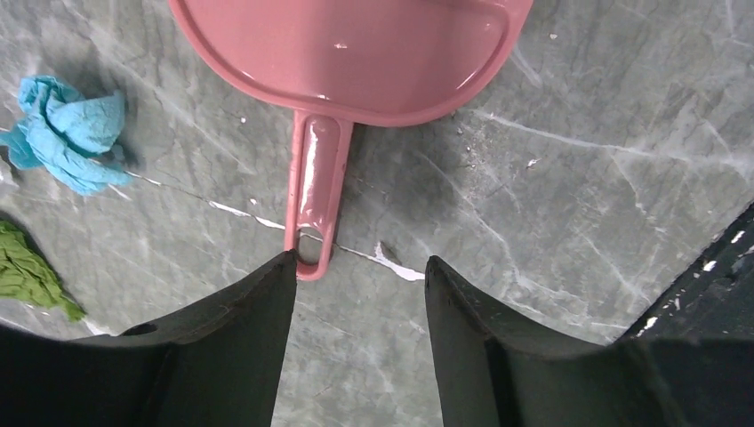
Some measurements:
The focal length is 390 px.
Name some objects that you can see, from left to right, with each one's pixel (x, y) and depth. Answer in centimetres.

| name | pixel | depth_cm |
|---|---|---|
| blue crumpled cloth | [60, 131] | 14.0 |
| pink dustpan | [339, 64] | 13.7 |

